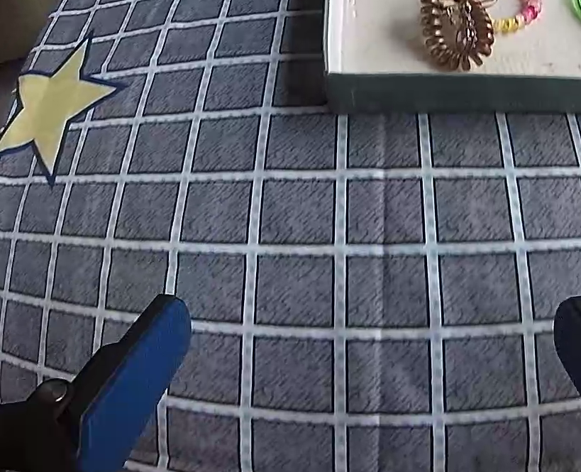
### Give me the range from the camera to the spot at pixel (543,55). [cm] Round it.
21 cm

### Which one is more in the foreground, the spot at pixel (263,372) or the spot at pixel (123,453)?
The spot at pixel (123,453)

### Give me the depth of the spot at pixel (13,70). [cm] Round it.
113 cm

### Which is nearer to us in this shot, the spot at pixel (571,173) or the spot at pixel (154,168)?
The spot at pixel (571,173)

### Guess how far the spot at pixel (524,77) is from the lens. [cm] Round it.
17 cm

### Estimate how far the spot at pixel (123,453) lies from the spot at pixel (154,168) in the physical scene. [cm] Round it.
19 cm

